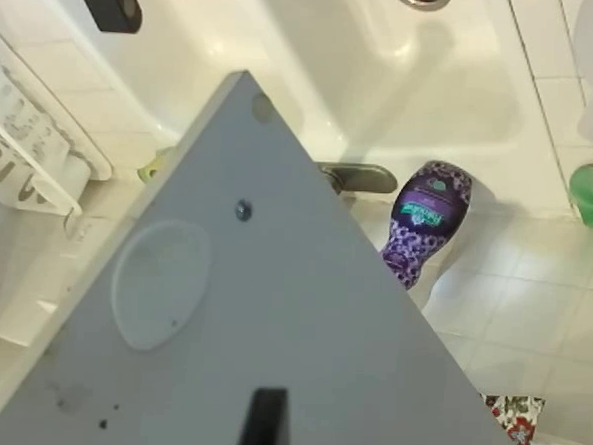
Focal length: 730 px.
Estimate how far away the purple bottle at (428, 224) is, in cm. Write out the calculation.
True size ≈ 9.7 cm
Endpoints: (396, 199), (448, 240)
Size in the image = sqrt((448 - 396)^2 + (240 - 199)^2) = 66 px
Depth = focal length * true size / size in the image = 730 * 9.7 / 66 = 107.3 cm
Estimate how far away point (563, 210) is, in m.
1.06
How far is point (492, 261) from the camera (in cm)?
108.9
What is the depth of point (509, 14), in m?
0.82
